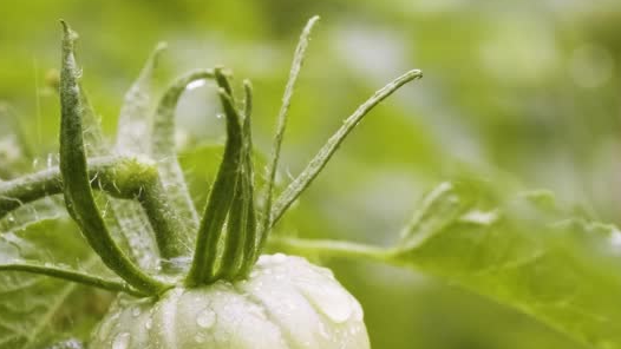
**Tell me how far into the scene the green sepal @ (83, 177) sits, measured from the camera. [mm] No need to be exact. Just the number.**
300

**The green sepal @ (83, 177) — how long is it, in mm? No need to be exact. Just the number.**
35

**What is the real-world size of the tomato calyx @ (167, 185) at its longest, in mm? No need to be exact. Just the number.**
50

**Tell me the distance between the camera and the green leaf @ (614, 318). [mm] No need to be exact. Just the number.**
327

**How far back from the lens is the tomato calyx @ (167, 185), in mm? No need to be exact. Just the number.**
326

